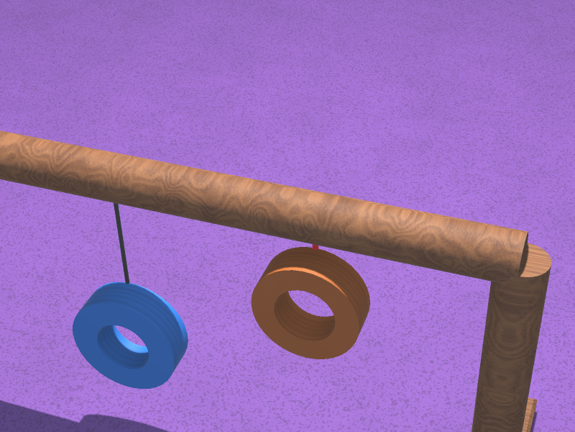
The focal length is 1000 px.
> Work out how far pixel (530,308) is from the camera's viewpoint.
45.2 cm.
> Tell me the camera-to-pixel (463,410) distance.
61.2 cm.
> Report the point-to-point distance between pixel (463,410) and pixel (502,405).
12.6 cm.
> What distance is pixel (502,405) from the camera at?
48.9 cm.
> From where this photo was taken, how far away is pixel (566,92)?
92.6 cm.
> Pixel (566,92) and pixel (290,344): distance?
52.2 cm.
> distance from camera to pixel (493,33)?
102.7 cm.
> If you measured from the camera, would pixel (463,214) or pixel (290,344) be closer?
Pixel (290,344).
